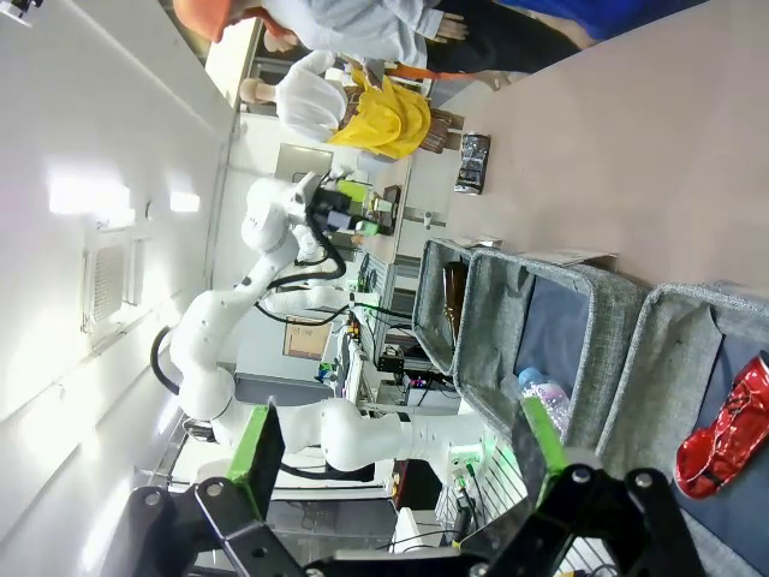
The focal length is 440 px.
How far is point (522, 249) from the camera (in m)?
0.699
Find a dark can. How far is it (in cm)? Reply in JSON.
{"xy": [471, 162], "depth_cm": 88.3}
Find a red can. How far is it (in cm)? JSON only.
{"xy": [727, 434], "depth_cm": 23.8}
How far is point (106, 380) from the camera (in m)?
2.830
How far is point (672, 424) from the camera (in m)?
0.332
